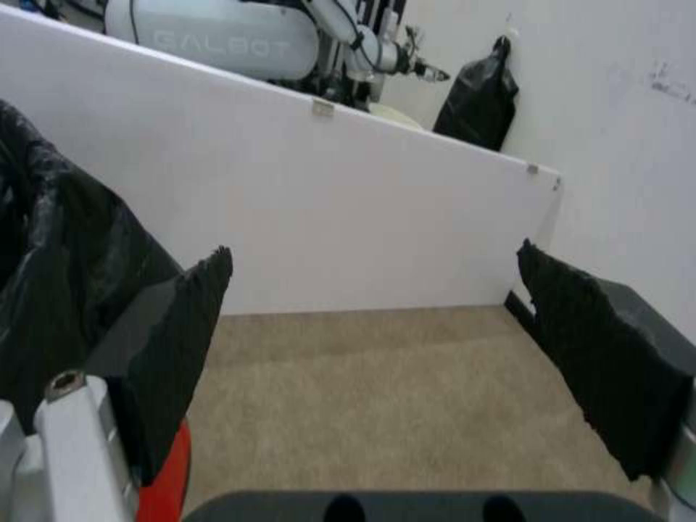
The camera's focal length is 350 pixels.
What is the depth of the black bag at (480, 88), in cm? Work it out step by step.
True span ≈ 24.1 cm
Edge pixels: (456, 79), (513, 102)
Apparent span = sqrt((513 - 456)^2 + (102 - 79)^2) = 61 px
Depth = focal length * true span / apparent span = 350 * 24.1 / 61 = 138.3 cm
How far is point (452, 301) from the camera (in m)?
1.114
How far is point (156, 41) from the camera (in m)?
0.796
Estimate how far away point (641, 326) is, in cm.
7.7
